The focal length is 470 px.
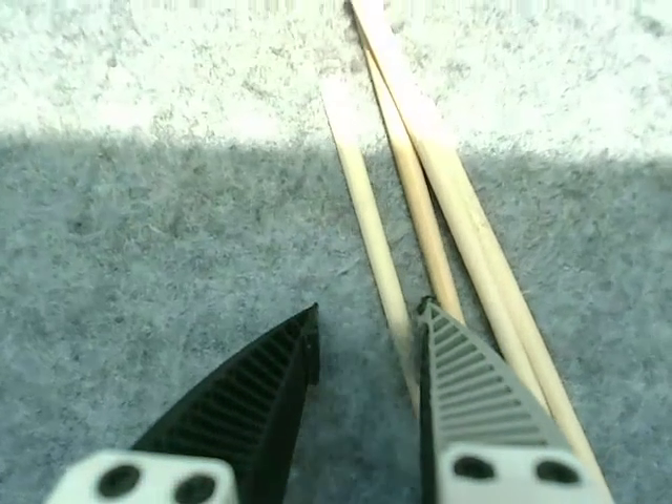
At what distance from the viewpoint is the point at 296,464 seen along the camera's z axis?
0.437ft

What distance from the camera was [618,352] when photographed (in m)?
0.13

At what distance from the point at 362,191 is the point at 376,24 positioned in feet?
0.14

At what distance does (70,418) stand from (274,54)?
0.370ft

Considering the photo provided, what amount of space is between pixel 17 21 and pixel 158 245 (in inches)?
2.62

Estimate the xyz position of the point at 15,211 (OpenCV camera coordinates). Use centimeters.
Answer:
(-8.5, -1.1, 12.5)

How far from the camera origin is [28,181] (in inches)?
4.89

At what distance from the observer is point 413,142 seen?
0.12 meters

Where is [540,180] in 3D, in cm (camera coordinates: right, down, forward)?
(5.3, -1.9, 12.4)

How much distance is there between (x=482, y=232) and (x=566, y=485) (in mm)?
68

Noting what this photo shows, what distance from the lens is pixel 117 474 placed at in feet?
0.25

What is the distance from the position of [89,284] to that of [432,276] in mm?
91

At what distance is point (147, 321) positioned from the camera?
5.06 inches

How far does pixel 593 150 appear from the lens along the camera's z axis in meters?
0.12

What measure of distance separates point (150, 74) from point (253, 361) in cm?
7.7

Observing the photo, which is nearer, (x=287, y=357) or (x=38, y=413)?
(x=287, y=357)

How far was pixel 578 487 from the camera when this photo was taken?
0.07 meters

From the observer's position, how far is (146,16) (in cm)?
12.0

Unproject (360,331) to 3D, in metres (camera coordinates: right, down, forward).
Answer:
(0.007, 0.022, 0.129)
